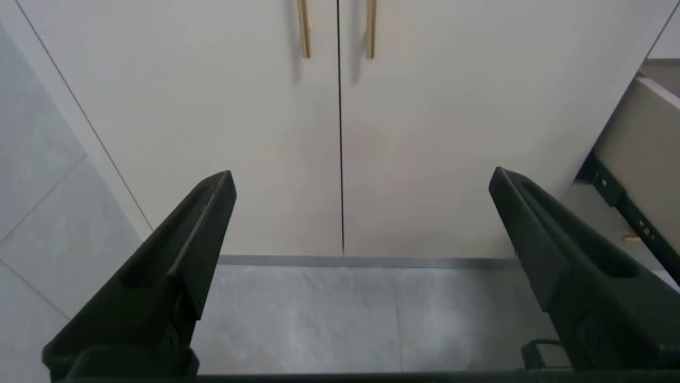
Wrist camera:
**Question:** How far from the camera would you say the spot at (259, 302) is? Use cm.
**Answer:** About 84.4 centimeters

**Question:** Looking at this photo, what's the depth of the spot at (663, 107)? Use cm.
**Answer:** About 46.2 centimeters

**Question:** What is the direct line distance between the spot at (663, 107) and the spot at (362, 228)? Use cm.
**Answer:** About 51.3 centimeters

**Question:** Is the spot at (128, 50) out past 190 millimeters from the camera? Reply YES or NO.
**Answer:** YES

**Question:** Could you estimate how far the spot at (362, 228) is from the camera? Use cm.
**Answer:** About 73.6 centimeters

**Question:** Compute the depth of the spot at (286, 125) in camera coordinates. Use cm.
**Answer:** About 55.5 centimeters

